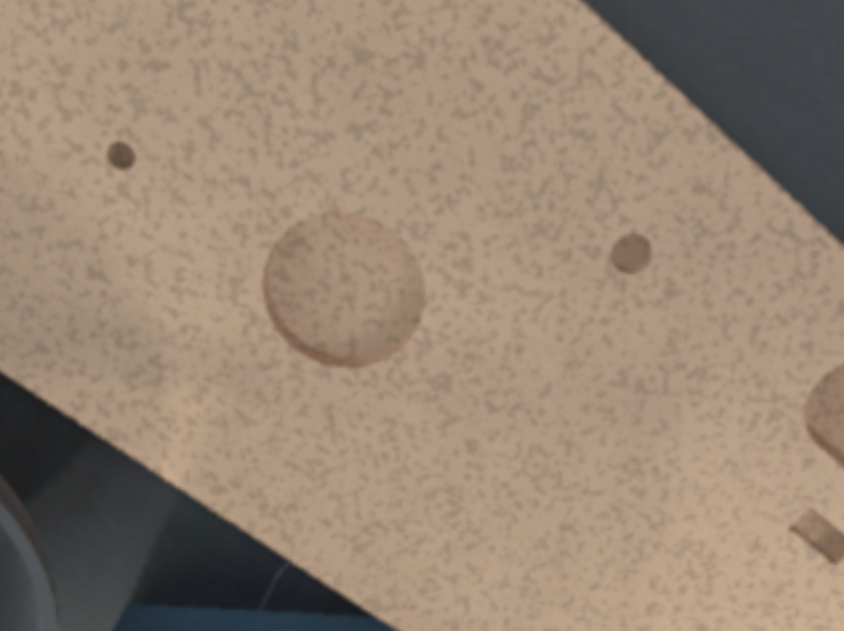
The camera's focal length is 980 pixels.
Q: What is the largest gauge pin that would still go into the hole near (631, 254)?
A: 7 millimetres
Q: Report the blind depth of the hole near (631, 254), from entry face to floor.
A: 4 millimetres
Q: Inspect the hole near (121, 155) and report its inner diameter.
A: 4 millimetres
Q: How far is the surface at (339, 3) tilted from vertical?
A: 90°
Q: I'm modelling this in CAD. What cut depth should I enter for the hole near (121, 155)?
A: 4 millimetres
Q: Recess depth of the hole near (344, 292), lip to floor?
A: 5 millimetres
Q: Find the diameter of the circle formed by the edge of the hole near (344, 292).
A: 28 millimetres
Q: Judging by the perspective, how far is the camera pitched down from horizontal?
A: 71°
